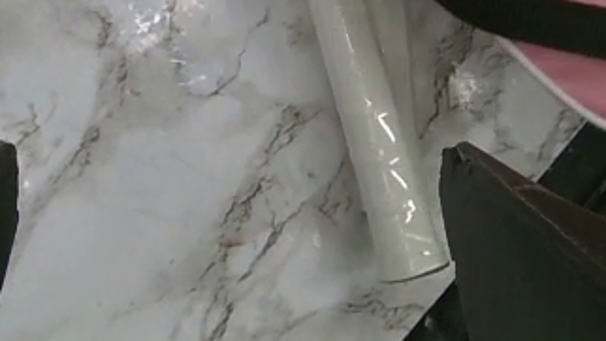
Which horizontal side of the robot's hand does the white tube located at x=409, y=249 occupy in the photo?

right

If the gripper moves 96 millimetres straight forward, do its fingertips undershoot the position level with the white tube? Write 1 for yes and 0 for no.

0

